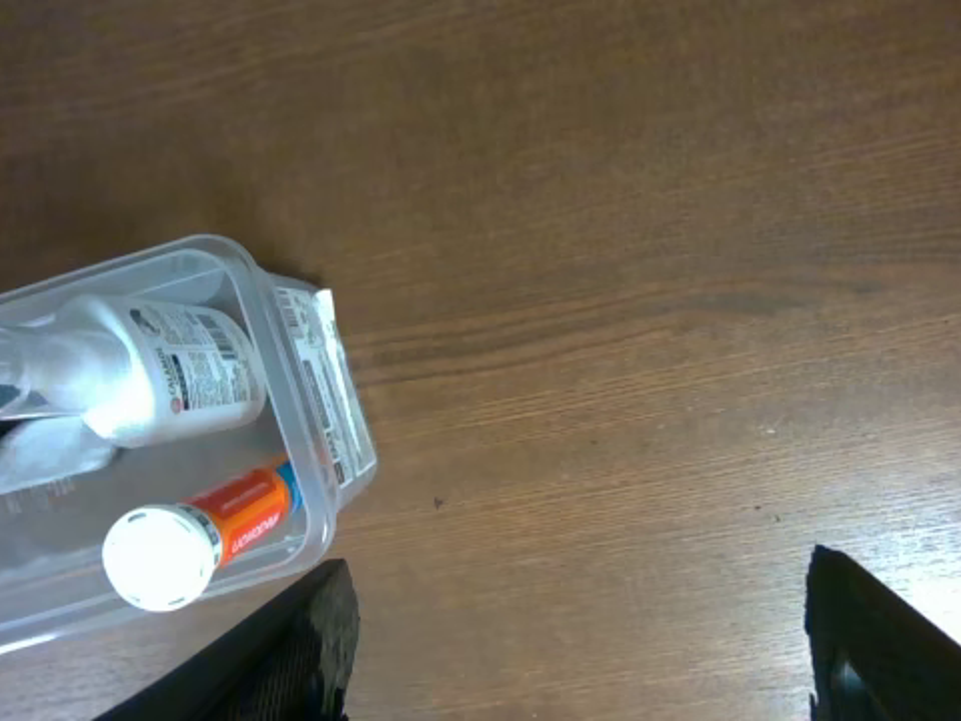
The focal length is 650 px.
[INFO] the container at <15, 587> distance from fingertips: 41.1 centimeters
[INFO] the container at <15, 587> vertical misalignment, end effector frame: down by 19.4 centimeters
